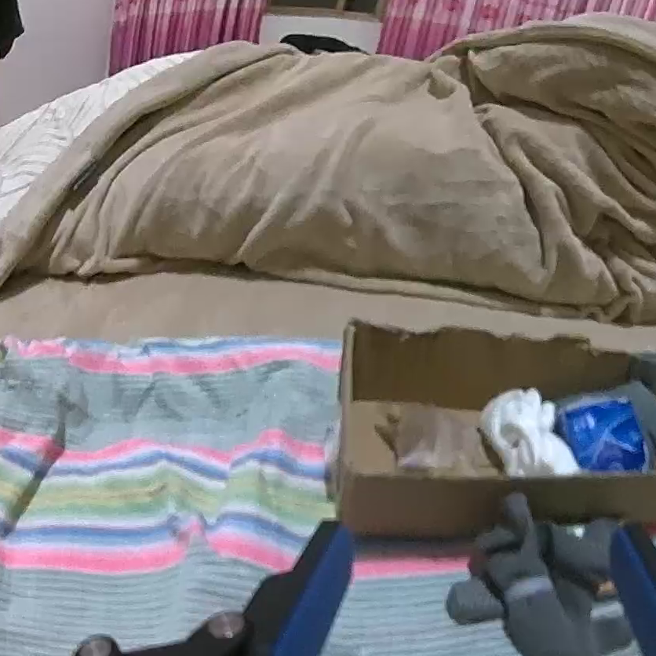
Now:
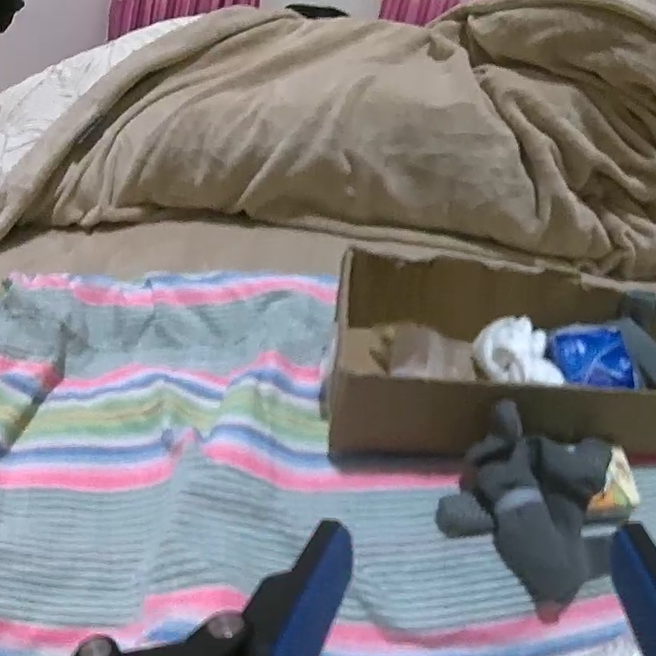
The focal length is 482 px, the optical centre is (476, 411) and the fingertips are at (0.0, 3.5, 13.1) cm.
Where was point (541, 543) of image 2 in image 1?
[551, 629]
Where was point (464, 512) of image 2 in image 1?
[475, 600]
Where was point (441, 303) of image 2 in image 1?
[447, 374]
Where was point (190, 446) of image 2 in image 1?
[196, 537]
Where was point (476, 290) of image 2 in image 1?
[483, 360]
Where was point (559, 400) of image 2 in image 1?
[569, 487]
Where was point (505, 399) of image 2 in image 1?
[515, 492]
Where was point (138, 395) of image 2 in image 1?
[141, 473]
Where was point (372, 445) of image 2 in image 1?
[380, 531]
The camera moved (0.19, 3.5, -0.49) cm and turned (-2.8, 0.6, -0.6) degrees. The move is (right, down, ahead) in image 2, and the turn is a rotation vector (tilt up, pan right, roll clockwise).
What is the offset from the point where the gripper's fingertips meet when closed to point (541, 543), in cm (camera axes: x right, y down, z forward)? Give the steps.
Same point in image 1: (551, 629)
Lens distortion: too large to triangulate
Estimated depth ≈ 24.0 cm
Right of the camera ≈ 3.3 cm
Down from the camera ≈ 6.8 cm
Offset = (right, down, depth) - fingertips = (3.3, 6.8, 24.0) - (0.0, 3.5, 13.1) = (3.3, 3.3, 10.9) cm
Would the fingertips close on that exact spot? no
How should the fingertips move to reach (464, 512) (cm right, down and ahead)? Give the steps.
Same point in image 1: (475, 600)
Lens distortion: too large to triangulate
Estimated depth ≈ 25.2 cm
Right of the camera = (x - centre x) * depth / focal length = (464 - 476) * 25.2 / 482 = -0.6 cm
Down from the camera = (y - centre y) * depth / focal length = (512 - 411) * 25.2 / 482 = 5.3 cm
Offset = (right, down, depth) - fingertips = (-0.6, 5.3, 25.2) - (0.0, 3.5, 13.1) = (-0.6, 1.8, 12.1) cm
Would the fingertips close on that exact spot? no
